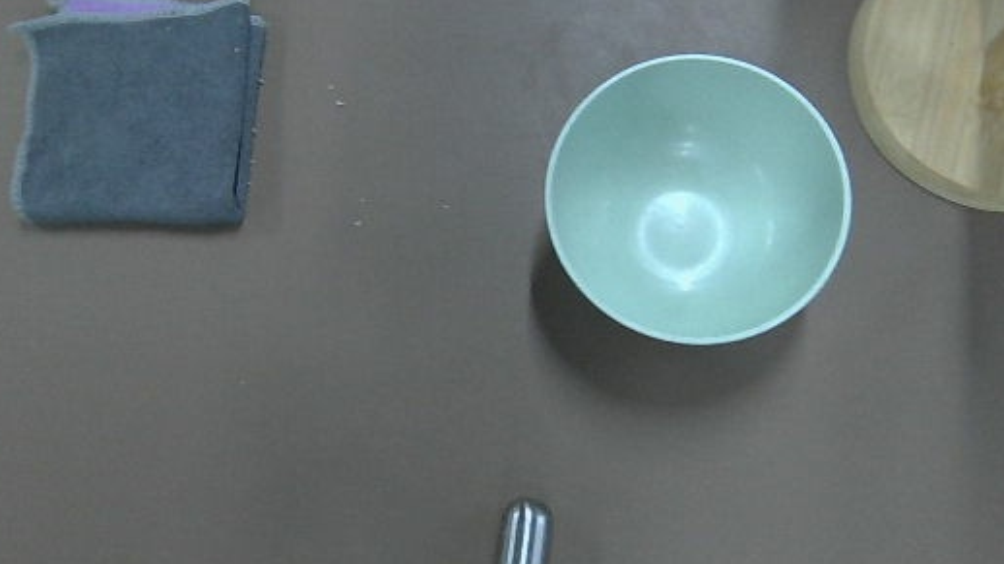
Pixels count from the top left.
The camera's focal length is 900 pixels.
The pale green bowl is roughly 13 cm across.
